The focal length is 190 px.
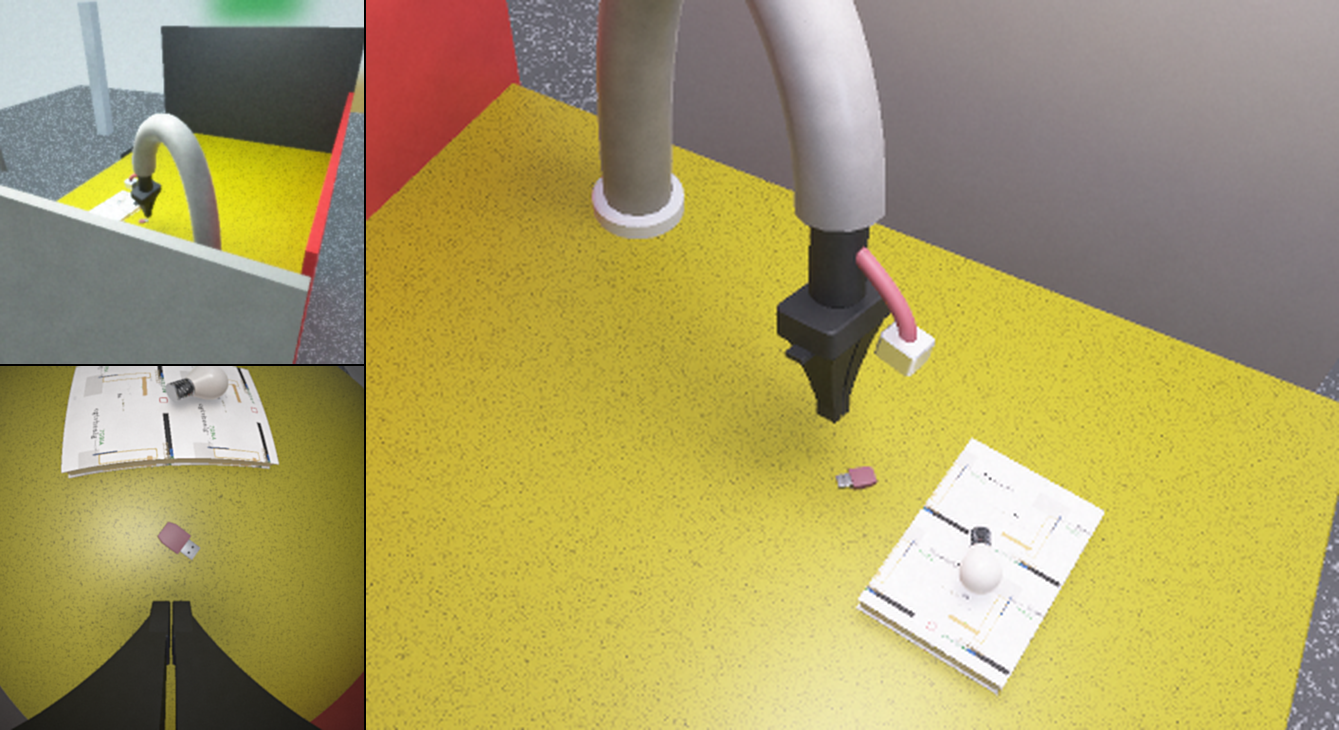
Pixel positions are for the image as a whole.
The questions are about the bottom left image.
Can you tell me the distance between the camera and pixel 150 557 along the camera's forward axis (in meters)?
0.147

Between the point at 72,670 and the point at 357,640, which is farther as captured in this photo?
the point at 357,640

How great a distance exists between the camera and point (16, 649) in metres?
0.123

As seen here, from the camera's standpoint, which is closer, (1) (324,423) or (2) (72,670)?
(2) (72,670)

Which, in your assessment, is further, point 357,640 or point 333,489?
point 357,640

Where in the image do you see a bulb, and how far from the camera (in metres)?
[199,384], 0.103 metres

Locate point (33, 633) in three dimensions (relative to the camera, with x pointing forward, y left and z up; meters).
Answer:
(0.128, 0.145, -0.084)

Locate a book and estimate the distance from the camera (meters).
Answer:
(160, 425), 0.125 meters

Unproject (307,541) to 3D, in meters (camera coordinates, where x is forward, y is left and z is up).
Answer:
(0.179, -0.143, 0.007)

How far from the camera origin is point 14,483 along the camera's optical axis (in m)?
0.115

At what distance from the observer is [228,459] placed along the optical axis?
138 millimetres

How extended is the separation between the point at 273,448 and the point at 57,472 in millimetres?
197

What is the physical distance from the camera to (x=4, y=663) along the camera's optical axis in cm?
11.9

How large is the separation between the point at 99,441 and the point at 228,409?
0.115m

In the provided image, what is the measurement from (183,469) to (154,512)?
1.74 inches

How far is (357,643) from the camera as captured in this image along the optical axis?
246 millimetres

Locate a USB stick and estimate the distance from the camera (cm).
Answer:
(177,541), 14.3 cm

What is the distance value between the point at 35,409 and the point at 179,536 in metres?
0.203

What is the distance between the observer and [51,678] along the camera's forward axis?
0.437ft

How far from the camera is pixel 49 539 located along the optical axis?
0.422ft
